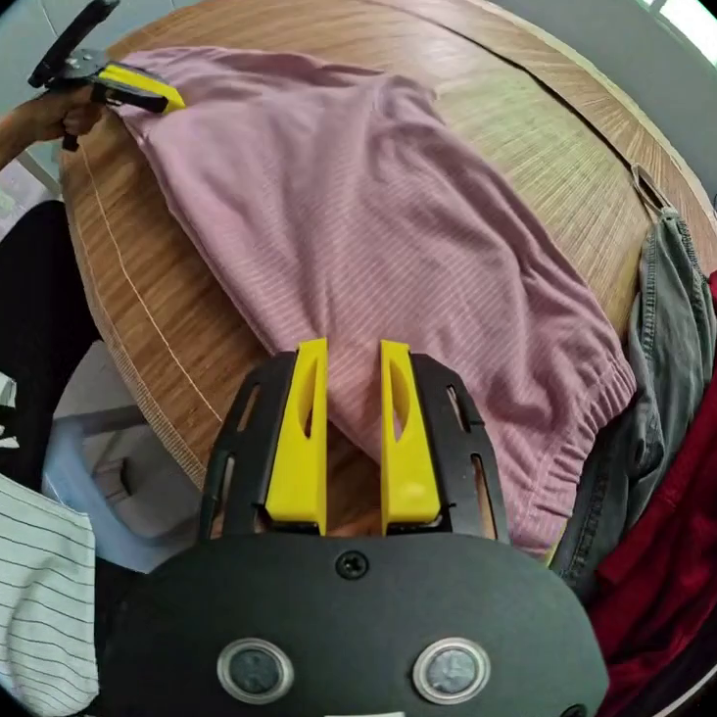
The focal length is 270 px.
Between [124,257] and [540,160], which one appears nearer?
[124,257]

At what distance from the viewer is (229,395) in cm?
22.9

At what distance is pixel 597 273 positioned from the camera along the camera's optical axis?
292mm

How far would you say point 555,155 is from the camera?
0.326m

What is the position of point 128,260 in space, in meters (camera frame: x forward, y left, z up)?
(0.236, 0.264, 0.113)

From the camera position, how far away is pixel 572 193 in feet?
1.027

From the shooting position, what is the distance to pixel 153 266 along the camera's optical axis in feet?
0.780

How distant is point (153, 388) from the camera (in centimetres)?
22.2

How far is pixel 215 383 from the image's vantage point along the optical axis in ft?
0.752

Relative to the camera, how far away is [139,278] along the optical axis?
0.770 feet

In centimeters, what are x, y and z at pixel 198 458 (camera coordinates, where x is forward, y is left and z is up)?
(21.7, 14.7, -9.2)

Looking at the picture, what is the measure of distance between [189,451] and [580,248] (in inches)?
21.24

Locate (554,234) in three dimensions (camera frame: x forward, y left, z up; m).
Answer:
(0.294, -0.268, 0.169)

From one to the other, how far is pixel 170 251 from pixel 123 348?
114mm

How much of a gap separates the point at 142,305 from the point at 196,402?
4.85 inches

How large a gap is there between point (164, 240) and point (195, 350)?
13.8cm

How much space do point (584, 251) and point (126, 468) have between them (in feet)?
5.310

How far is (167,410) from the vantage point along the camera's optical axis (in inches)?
8.69

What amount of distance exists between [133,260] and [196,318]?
123 mm
